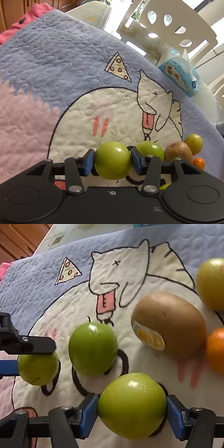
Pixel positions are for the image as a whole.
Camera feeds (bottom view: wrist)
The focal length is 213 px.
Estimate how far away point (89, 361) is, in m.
0.191
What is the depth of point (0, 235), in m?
0.976
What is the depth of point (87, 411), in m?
0.104
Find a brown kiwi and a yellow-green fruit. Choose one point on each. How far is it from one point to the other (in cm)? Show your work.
Brown kiwi: pixel (172, 324), depth ≈ 15.8 cm
Yellow-green fruit: pixel (220, 283), depth ≈ 16.3 cm
Gap across the image ≈ 5.8 cm
Depth gap = 16.3 - 15.8 = 0.5 cm
Distance = √(gap across the image² + depth gap²) = √(5.8² + 0.5²) = 5.8 cm
